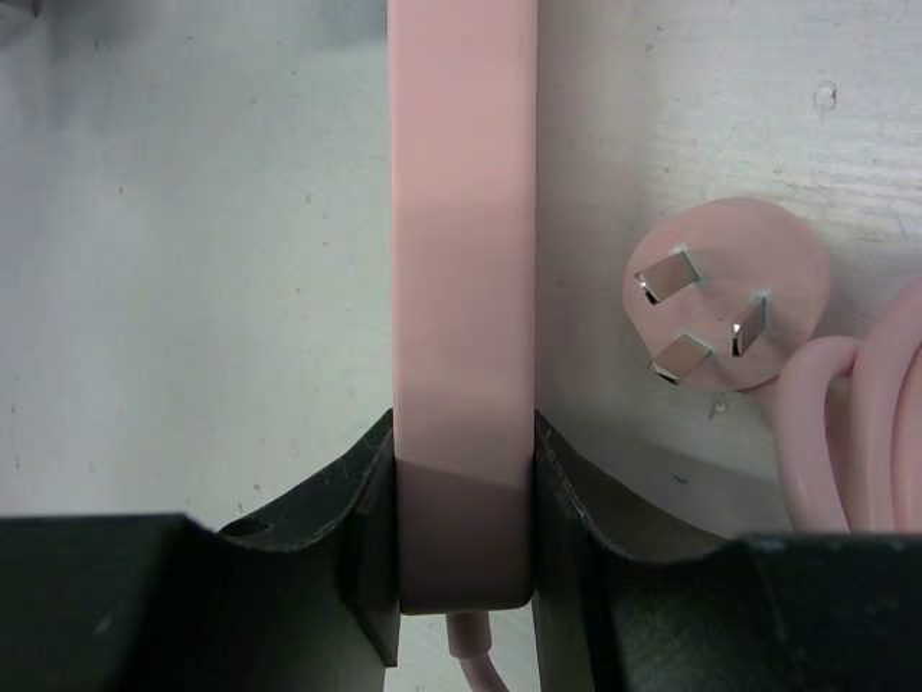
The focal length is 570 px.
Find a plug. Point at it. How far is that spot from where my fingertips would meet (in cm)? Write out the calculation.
Where the fingertips would meet: pixel (467, 423), depth ≈ 14.9 cm
Plug: pixel (725, 291), depth ≈ 10.6 cm
Ahead = object depth - fingertip depth = 10.6 - 14.9 = -4.3 cm
Right of the fingertips ≈ 4.9 cm
Down from the fingertips ≈ -3.0 cm
Straight-line distance = √(ahead² + right² + down²) = √((-4.3)² + 4.9² + (-3.0)²) = 7.2 cm
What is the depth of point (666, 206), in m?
0.13
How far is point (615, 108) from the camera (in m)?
0.13
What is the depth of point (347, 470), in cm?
10.0
